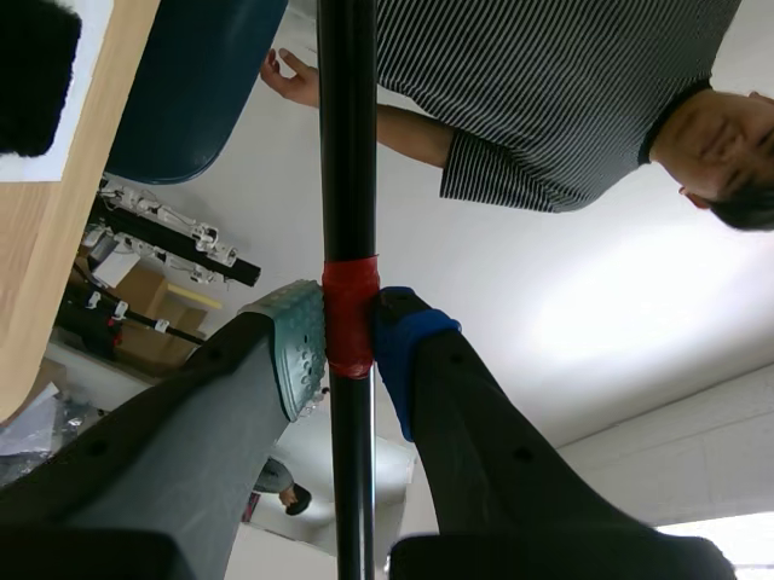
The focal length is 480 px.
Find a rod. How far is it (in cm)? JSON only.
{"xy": [346, 181], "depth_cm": 11.0}
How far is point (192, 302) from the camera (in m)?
2.407
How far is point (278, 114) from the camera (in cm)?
146.9
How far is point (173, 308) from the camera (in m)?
2.351
